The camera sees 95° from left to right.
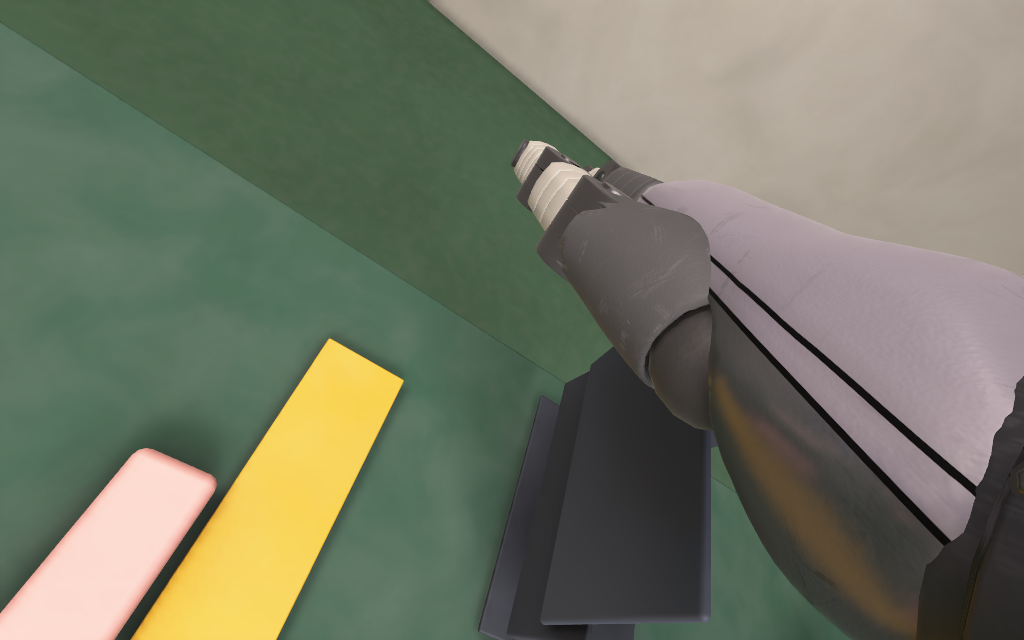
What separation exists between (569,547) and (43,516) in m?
0.211

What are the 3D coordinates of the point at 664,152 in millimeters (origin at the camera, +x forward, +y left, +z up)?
(2071, -669, 735)

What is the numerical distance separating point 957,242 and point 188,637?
2.784 m

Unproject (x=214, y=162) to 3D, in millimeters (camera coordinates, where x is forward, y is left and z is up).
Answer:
(284, 179, 95)

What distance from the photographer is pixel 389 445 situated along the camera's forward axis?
269mm

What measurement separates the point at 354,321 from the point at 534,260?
1.298 m

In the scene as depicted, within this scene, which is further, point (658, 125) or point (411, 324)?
point (658, 125)

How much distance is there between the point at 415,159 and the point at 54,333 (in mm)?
1346

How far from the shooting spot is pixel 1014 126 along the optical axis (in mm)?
1665

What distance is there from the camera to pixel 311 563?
220 millimetres

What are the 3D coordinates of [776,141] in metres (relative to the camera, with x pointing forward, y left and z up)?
(1.913, -1.073, 0.724)

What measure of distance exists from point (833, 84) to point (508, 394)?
2028 millimetres

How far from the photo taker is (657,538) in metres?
0.159

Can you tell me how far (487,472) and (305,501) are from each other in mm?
109

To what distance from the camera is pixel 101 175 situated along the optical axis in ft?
0.808

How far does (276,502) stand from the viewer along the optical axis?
0.729 ft

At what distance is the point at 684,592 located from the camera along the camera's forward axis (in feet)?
0.450

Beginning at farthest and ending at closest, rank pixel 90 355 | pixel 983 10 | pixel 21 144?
1. pixel 983 10
2. pixel 21 144
3. pixel 90 355

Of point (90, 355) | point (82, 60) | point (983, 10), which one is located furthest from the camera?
point (983, 10)

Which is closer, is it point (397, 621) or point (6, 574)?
point (6, 574)

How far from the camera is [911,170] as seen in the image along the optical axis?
6.104ft

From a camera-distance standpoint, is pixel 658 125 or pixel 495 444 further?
pixel 658 125

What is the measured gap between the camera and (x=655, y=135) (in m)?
2.025
